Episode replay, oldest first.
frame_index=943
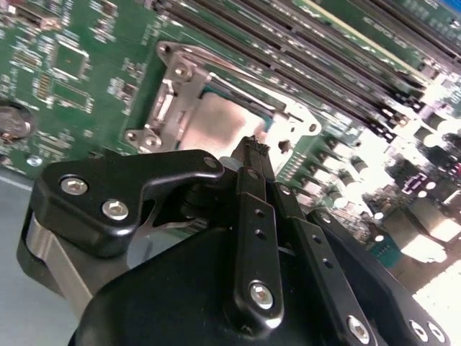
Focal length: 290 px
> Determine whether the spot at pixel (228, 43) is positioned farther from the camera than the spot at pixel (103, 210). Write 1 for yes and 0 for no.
1
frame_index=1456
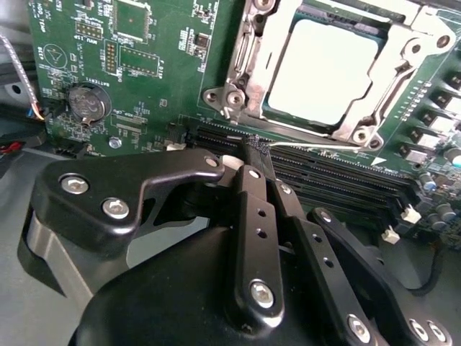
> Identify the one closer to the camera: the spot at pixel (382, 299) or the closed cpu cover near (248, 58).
The spot at pixel (382, 299)
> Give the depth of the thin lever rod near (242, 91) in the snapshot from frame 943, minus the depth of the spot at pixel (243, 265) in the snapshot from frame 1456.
9.0 cm
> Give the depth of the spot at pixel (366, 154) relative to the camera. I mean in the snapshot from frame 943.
~18.1 cm
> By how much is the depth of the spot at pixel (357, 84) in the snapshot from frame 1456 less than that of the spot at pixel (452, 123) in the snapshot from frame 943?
2.9 cm
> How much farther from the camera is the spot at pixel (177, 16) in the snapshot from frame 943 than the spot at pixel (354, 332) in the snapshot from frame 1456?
7.6 cm
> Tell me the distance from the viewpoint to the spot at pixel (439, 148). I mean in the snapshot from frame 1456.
~15.8 cm
